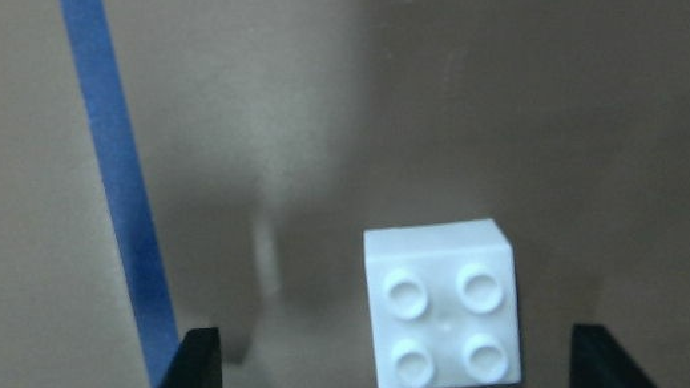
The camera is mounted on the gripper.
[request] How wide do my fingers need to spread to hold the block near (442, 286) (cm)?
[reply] 3.3 cm.
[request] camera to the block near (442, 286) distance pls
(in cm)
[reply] 13.9 cm.
